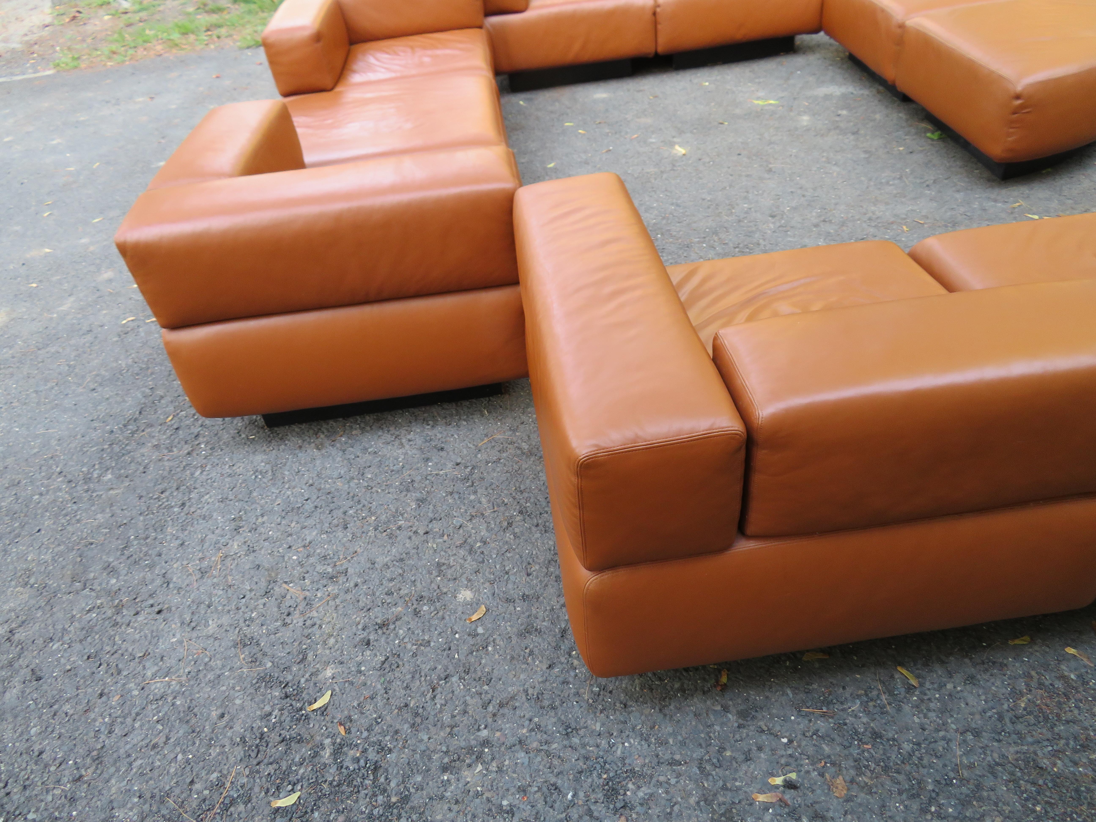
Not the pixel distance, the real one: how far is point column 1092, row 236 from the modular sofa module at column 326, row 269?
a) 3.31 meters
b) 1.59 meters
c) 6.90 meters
b
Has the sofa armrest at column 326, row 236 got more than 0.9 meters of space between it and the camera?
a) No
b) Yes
b
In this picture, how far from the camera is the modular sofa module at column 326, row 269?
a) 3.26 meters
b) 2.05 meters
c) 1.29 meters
b
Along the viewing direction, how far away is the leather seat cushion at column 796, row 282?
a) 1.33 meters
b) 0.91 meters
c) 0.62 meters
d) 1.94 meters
d
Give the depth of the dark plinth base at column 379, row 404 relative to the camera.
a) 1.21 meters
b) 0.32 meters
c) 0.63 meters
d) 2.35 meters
d
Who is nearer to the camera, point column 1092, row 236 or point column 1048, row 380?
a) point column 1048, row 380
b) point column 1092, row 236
a
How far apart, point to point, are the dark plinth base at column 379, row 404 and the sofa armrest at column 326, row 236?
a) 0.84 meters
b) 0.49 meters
b
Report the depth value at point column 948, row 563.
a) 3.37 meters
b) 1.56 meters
b
